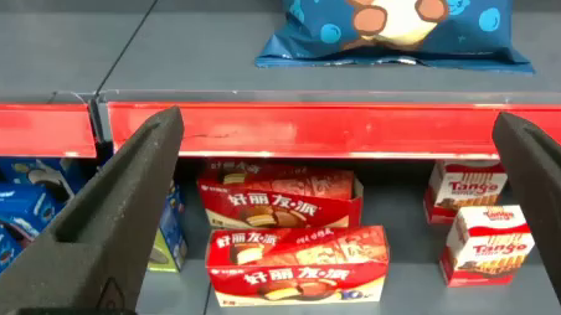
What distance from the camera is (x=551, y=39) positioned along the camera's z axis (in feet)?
1.086

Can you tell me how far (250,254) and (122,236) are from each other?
0.488m

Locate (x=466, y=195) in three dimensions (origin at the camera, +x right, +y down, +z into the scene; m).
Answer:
(0.291, 0.060, 0.630)

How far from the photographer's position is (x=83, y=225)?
0.280ft

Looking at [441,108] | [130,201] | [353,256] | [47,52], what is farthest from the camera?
[353,256]

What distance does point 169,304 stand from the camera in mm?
661

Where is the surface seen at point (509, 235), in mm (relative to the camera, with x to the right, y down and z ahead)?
(300, 102, 523)

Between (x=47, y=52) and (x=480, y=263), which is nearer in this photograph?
(x=47, y=52)

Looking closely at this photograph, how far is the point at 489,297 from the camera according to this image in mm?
610

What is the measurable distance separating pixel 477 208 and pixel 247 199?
32.9 cm

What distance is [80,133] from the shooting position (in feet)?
1.030

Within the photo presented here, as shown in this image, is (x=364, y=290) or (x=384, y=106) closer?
(x=384, y=106)

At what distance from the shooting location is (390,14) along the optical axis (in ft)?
0.938

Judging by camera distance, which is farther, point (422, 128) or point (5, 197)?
point (5, 197)

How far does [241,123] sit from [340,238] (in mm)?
314

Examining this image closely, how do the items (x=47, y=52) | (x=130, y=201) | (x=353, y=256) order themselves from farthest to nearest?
(x=353, y=256) → (x=47, y=52) → (x=130, y=201)

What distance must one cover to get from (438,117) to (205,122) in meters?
0.168

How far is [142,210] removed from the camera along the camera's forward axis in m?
0.098

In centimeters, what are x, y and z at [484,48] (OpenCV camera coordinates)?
(15.4, -8.2, 29.4)

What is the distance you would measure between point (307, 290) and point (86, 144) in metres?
0.394

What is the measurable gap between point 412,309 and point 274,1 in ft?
1.568

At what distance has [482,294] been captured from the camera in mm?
612

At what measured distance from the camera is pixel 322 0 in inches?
11.48
